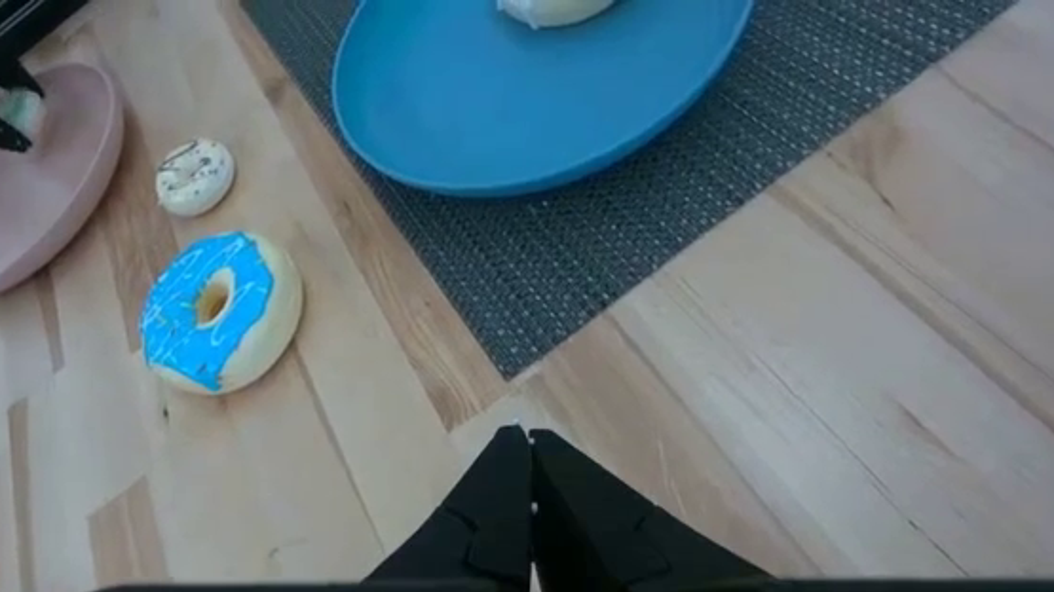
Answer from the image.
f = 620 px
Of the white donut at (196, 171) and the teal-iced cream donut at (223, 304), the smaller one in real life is the white donut.
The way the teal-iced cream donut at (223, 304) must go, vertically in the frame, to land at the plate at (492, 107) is up.
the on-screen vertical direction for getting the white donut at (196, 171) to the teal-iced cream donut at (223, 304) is down
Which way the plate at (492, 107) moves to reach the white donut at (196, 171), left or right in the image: left.
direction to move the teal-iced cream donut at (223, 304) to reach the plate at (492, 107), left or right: right
